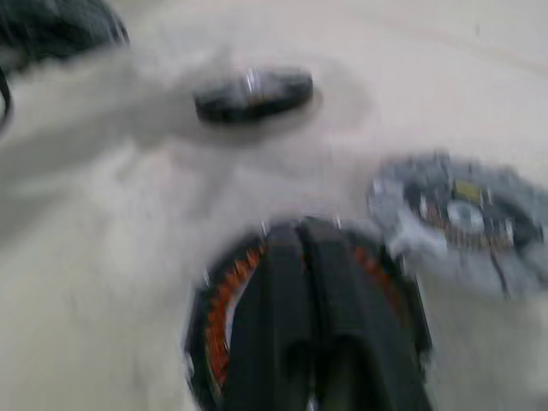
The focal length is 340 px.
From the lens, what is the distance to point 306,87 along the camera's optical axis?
24.1 cm

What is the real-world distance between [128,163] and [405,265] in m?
0.21

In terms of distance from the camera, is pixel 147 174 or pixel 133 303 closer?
pixel 133 303

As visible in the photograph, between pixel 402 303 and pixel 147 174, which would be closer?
pixel 402 303

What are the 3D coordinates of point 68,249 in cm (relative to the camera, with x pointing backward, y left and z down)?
(-21.2, 12.6, 2.7)

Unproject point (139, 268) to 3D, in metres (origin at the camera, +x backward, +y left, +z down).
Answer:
(-0.191, 0.073, 0.035)

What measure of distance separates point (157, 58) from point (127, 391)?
321 millimetres

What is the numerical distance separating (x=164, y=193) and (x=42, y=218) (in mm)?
92

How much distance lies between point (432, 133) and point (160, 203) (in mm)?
177

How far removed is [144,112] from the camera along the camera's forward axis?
0.29 m

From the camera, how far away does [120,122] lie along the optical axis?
0.961 feet

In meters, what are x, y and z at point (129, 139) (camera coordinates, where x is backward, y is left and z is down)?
(-0.273, 0.113, -0.054)

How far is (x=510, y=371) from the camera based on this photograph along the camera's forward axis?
0.13m

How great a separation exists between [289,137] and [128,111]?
0.16m

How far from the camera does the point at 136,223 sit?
0.21 metres

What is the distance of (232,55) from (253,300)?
12.12 inches

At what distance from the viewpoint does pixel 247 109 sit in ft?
0.71

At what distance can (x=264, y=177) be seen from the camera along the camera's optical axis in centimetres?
21.5

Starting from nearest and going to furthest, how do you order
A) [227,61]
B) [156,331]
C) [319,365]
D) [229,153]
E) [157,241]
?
[319,365] < [156,331] < [157,241] < [229,153] < [227,61]

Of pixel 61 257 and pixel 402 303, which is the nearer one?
pixel 402 303

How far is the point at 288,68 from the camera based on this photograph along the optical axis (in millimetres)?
286

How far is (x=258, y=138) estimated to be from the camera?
241 mm

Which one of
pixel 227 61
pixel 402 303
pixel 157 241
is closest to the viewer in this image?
pixel 402 303
